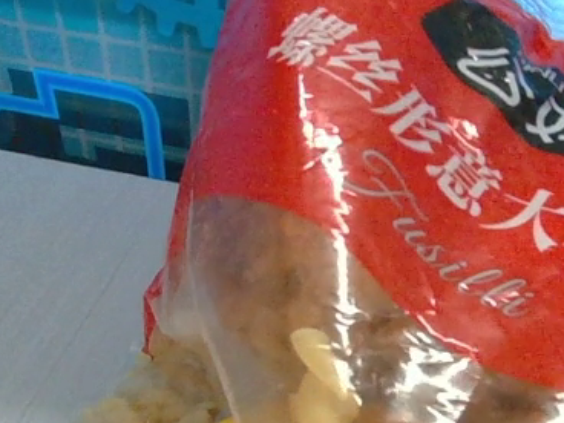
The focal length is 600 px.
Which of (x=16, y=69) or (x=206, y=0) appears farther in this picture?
(x=16, y=69)

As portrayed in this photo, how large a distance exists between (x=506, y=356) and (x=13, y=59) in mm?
573

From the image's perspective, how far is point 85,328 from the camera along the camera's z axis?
267 millimetres

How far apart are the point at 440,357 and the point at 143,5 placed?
18.57 inches

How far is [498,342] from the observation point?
6.4cm

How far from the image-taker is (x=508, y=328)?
6.5 centimetres

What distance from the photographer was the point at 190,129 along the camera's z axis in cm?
54.3

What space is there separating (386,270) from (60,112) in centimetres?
55.8

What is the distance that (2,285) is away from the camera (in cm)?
28.4

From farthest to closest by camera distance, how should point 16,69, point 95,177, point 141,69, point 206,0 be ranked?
point 16,69
point 141,69
point 206,0
point 95,177

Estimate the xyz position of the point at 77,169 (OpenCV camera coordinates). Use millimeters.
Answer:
(-117, -24, 353)

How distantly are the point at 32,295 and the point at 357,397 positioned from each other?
0.819 ft

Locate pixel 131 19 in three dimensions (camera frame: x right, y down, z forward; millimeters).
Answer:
(-121, -155, 491)

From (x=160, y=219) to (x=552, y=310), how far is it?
10.77 inches

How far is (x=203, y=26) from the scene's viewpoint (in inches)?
18.79

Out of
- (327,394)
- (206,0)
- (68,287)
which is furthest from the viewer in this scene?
(206,0)

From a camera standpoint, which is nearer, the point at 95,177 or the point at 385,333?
the point at 385,333

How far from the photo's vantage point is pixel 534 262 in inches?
2.75

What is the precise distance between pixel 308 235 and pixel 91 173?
30.2 cm

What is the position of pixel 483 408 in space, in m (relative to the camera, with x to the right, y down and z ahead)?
(0.021, 0.020, 0.061)

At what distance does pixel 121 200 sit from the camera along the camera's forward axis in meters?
0.333

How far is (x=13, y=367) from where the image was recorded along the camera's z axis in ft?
0.824
